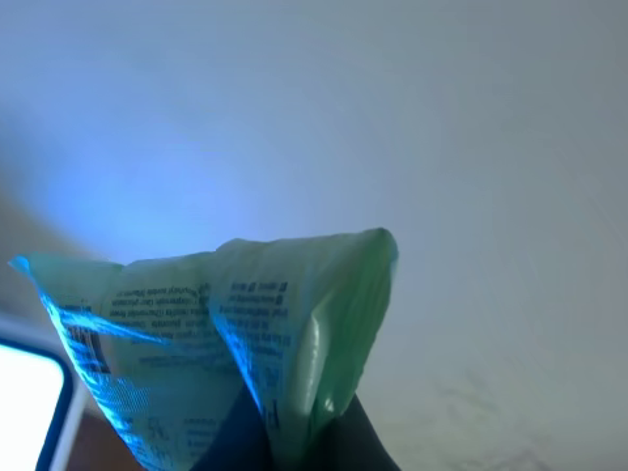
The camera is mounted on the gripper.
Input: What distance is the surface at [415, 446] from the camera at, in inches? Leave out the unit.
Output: 14.3
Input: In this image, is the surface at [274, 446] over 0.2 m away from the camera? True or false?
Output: false
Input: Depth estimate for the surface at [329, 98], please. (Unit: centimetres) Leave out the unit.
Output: 17.3
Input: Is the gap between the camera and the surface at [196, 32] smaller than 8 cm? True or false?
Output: false
